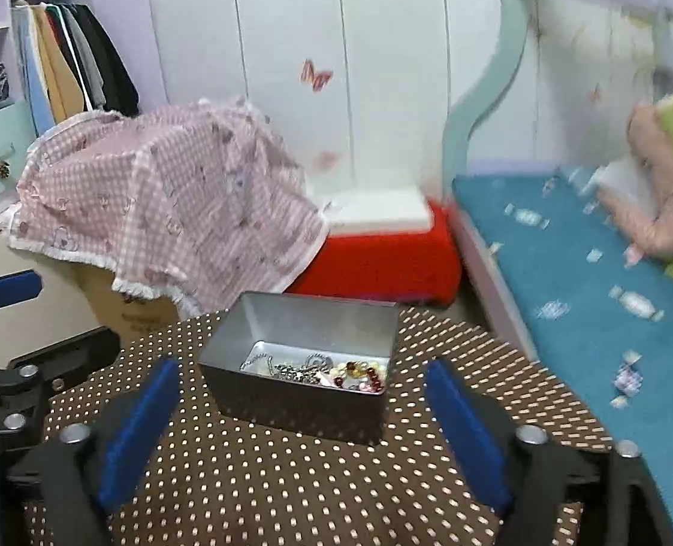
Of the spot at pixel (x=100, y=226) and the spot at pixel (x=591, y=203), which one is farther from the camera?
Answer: The spot at pixel (x=591, y=203) lies farther out.
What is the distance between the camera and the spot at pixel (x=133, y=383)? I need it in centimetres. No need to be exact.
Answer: The spot at pixel (x=133, y=383) sits about 32 cm away.
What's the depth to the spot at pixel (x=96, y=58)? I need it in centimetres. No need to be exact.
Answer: It's roughly 97 cm from the lens.
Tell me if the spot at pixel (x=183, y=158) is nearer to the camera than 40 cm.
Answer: No.
